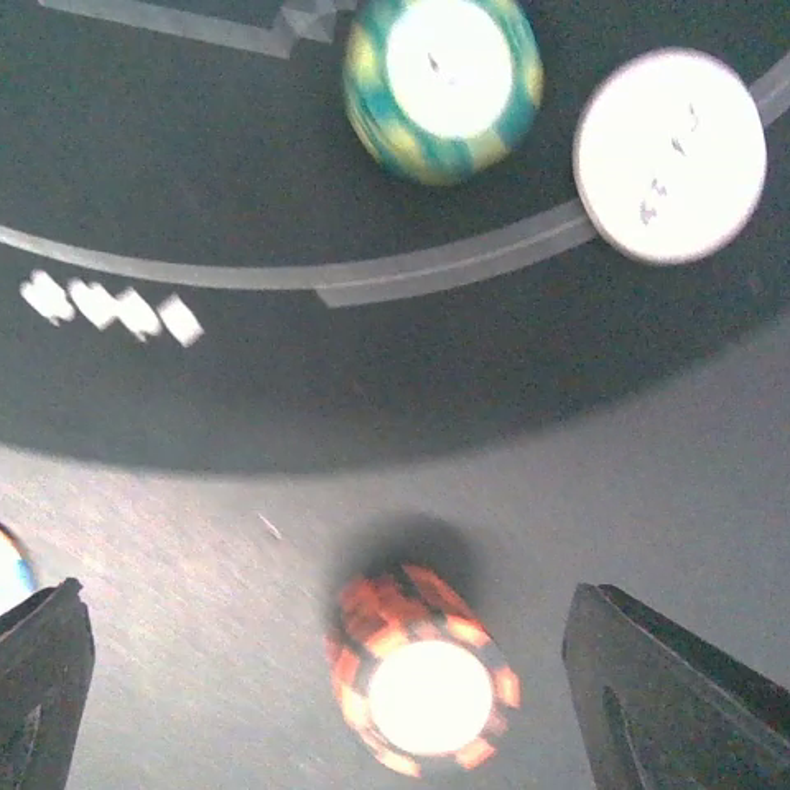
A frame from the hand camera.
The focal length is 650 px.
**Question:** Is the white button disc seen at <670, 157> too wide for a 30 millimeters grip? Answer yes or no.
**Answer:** yes

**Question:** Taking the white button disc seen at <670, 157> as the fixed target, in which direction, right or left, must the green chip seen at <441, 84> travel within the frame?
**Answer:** right

